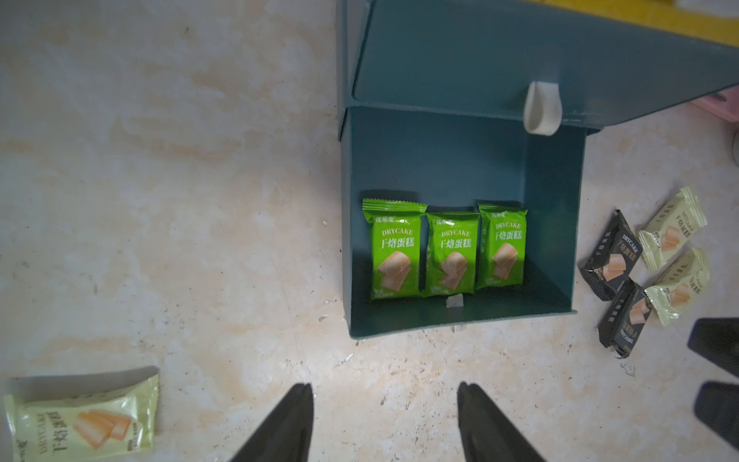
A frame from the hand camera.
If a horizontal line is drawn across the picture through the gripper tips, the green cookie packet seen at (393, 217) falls above it.
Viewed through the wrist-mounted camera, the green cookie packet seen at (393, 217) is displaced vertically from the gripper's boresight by 0.3 in up.
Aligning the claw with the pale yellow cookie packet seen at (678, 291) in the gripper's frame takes 14.5 in to the right and 4.2 in down.
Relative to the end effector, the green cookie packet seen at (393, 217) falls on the right.
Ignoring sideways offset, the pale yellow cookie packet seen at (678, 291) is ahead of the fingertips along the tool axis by 7.4 in.
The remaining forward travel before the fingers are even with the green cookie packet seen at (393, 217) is 5.0 in.
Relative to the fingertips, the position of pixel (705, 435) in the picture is lower.
